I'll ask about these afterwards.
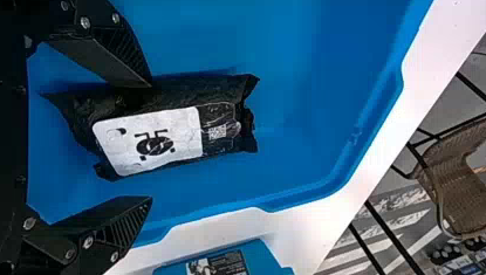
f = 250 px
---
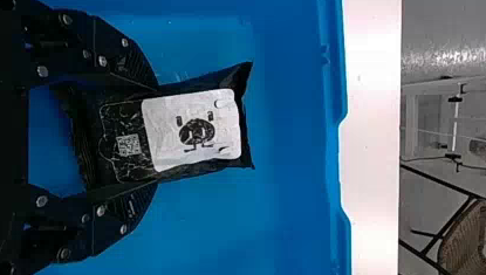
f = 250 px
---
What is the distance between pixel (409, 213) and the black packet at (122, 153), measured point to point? around 210 centimeters
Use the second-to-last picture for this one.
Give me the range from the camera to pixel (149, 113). around 17 centimeters
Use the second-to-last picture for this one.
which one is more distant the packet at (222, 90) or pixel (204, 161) pixel (204, 161)
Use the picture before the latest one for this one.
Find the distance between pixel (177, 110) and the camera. around 17 centimeters
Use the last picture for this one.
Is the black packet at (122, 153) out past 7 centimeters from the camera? yes
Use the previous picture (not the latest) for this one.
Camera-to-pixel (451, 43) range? around 26 centimeters
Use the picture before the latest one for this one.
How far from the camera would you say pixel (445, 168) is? around 147 centimeters
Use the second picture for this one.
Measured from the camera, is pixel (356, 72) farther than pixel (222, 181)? yes
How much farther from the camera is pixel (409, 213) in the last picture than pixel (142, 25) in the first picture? 161 centimeters
